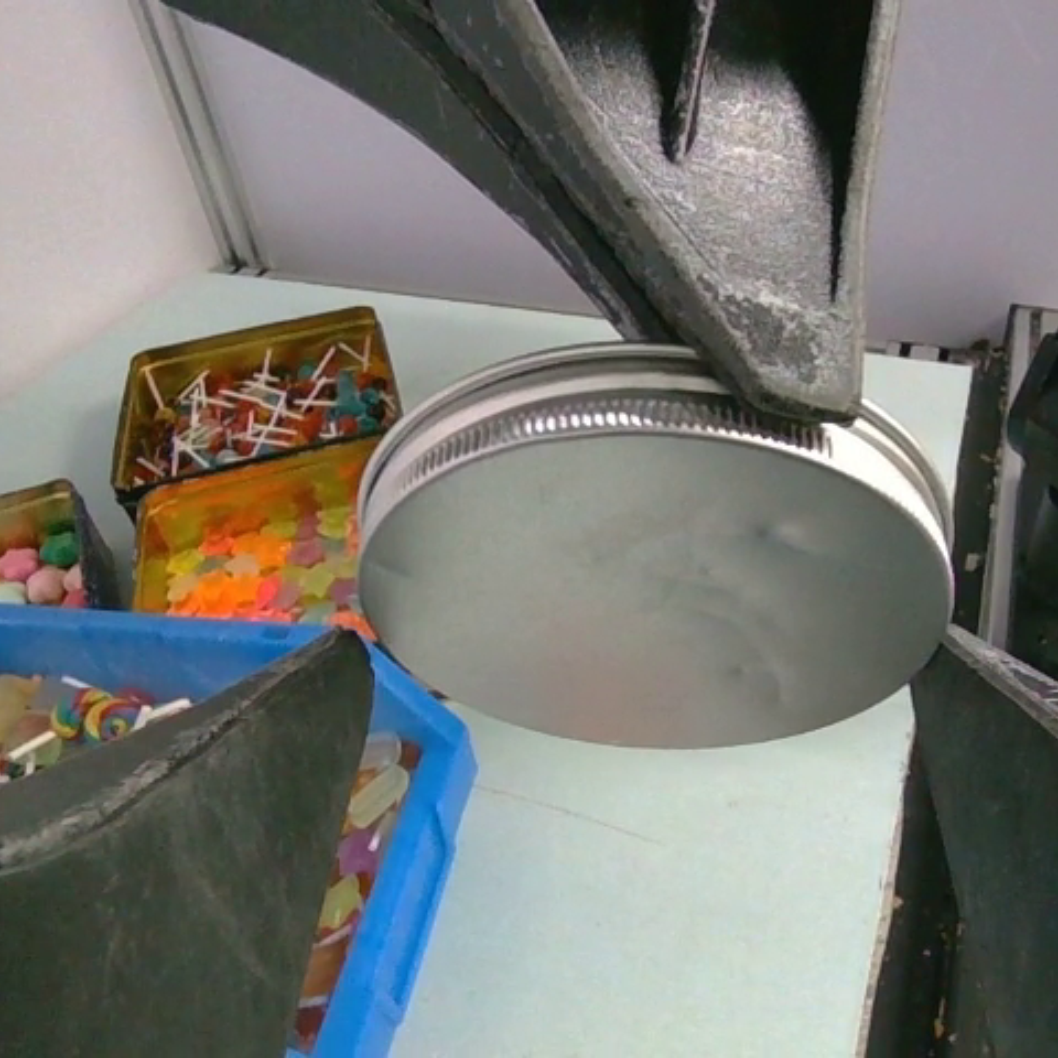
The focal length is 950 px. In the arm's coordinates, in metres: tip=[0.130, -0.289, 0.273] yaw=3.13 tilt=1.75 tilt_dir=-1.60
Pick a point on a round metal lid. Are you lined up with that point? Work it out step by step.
Round metal lid: pixel (655, 560)
Where the gripper would land if lowered vertically: (630, 643)
Offset right in the image: about 0.005 m
Offset up in the image: about -0.014 m, after correcting for the viewing angle (in raw pixels, the point is above the landing spot)
Image right, in the arm's axes = (cos(yaw), sin(yaw)) = (cos(3.13), sin(3.13)) = (-1.000, 0.012)
Image up, in the arm's axes = (-sin(yaw), cos(yaw)) = (-0.012, -1.000)
Move = offset right * image right + offset up * image up = 0.005 * (-1.000, 0.012) + (-0.014) * (-0.012, -1.000) = (-0.005, 0.014) m
Goal = tip + move = (0.130, -0.289) + (-0.005, 0.014) = (0.125, -0.275) m
Length of the move = sqrt((-0.005)^2 + 0.014^2) = 0.015 m
Lined up (within 0.02 m)? 0.015 < 0.02, so yes
